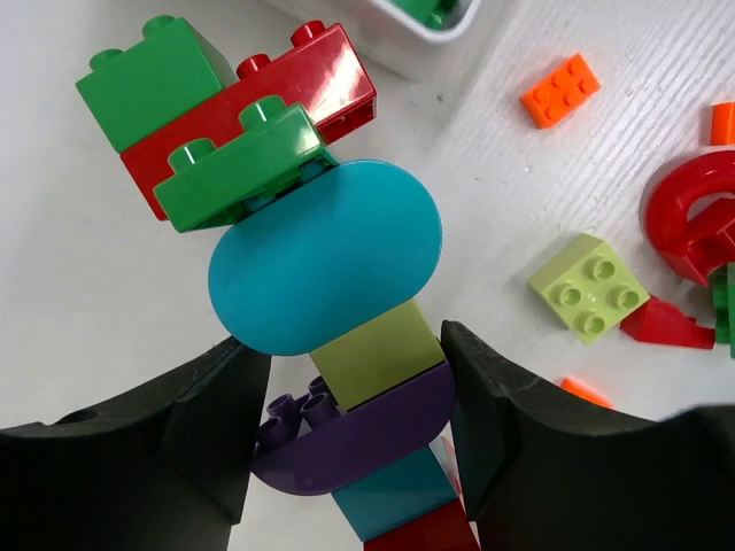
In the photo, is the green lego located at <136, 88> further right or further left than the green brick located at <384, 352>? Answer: left
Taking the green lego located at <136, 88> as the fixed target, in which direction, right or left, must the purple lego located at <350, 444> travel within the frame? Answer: left
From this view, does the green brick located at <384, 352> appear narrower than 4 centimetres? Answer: Yep.
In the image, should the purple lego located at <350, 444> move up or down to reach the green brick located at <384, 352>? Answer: up
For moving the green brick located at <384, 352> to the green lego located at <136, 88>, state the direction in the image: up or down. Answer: up
